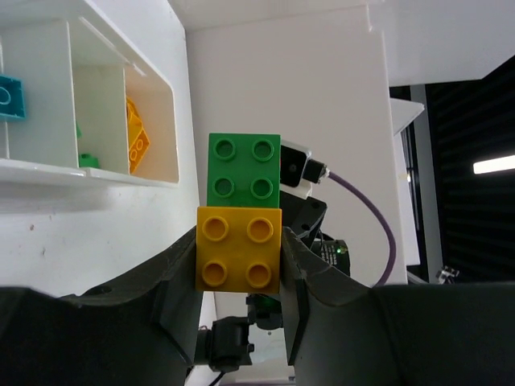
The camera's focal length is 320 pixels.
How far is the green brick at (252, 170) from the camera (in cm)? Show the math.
True size ≈ 3.1 cm
Endpoints: (208, 169), (279, 171)
Size in the image = sqrt((279 - 208)^2 + (171 - 169)^2) = 71 px
Distance = focal length * true size / size in the image = 320 * 3.1 / 71 = 14.0 cm
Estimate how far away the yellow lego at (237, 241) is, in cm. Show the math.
True size ≈ 3.2 cm
Endpoints: (236, 291), (239, 207)
Size in the image = sqrt((239 - 236)^2 + (291 - 207)^2) = 84 px
Distance = focal length * true size / size in the image = 320 * 3.2 / 84 = 12.2 cm
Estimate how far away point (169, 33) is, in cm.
72.1
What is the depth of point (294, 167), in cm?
33.7
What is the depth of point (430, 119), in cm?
356.0
